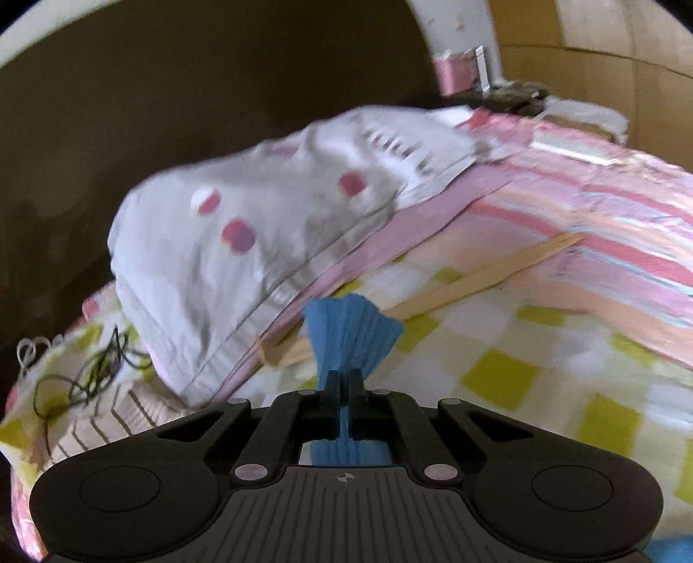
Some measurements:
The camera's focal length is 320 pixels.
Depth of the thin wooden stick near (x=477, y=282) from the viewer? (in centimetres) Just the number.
35.3
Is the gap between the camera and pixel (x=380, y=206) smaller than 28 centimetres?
no
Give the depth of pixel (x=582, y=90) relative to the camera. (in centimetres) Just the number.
113.3
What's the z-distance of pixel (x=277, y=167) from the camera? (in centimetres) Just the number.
38.0
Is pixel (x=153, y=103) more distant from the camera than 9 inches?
yes
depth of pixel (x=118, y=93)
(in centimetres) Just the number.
39.9
